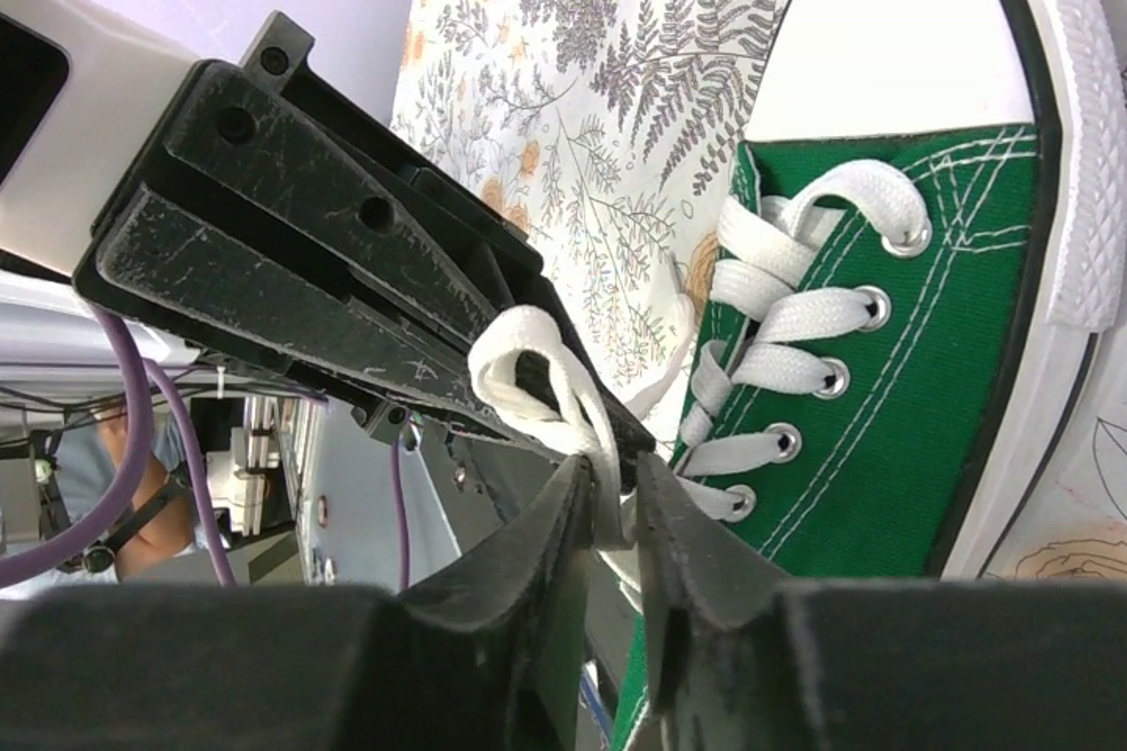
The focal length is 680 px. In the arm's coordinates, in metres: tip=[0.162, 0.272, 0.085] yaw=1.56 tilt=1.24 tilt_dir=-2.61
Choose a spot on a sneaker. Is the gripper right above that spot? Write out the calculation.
Sneaker: pixel (911, 304)
Going straight down, the gripper lands at: (613, 466)
Offset right in the picture ≈ 0.044 m
Offset up in the picture ≈ 0.033 m
Picture right, in the arm's axes = (cos(yaw), sin(yaw)) = (cos(1.56), sin(1.56)) = (0.011, 1.000)
Picture up, in the arm's axes = (-sin(yaw), cos(yaw)) = (-1.000, 0.011)
Move = offset right × picture right + offset up × picture up = 0.044 × (0.011, 1.000) + 0.033 × (-1.000, 0.011) = (-0.033, 0.044) m
Goal = tip + move = (0.162, 0.272) + (-0.033, 0.044) = (0.129, 0.316) m
Length of the move = √((-0.033)² + 0.044²) = 0.055 m
Lined up (within 0.02 m)? 0.055 ≥ 0.02, so no
